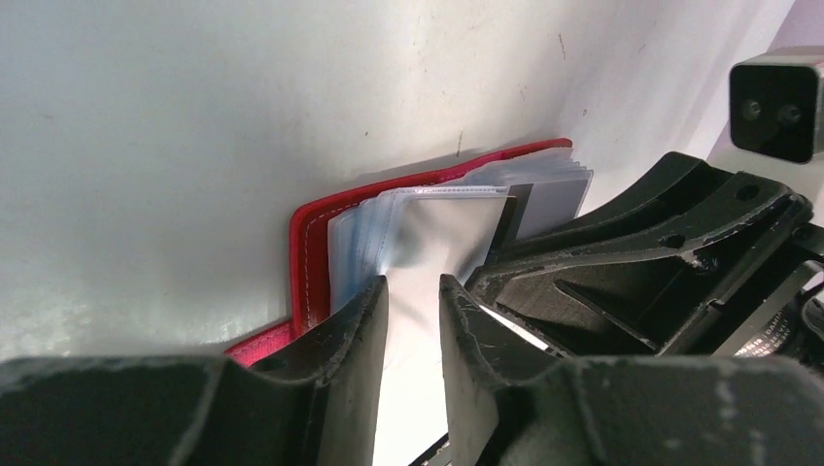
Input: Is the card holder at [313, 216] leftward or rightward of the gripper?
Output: Left.
